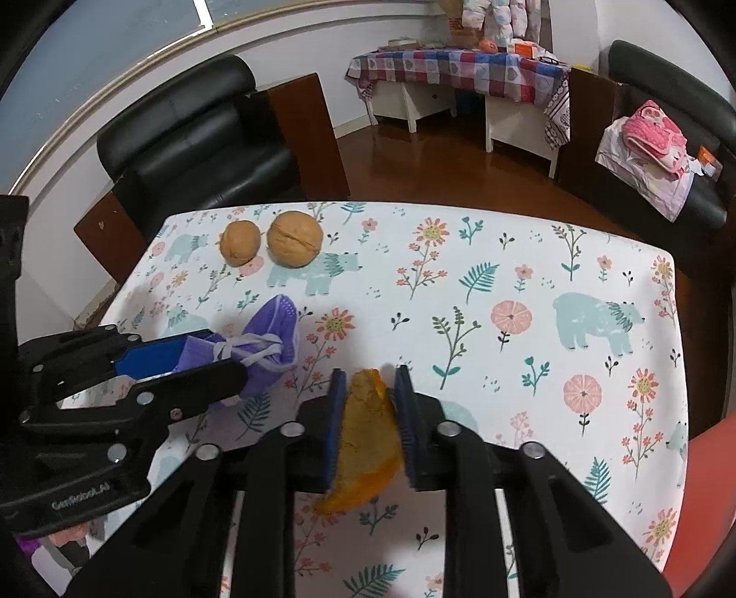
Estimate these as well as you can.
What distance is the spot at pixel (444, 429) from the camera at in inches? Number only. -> 3.0
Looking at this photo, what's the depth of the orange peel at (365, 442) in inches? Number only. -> 3.8
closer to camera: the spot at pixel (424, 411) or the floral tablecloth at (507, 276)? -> spot at pixel (424, 411)
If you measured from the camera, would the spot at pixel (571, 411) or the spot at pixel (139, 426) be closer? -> spot at pixel (139, 426)
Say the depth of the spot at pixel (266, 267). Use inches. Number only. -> 8.0
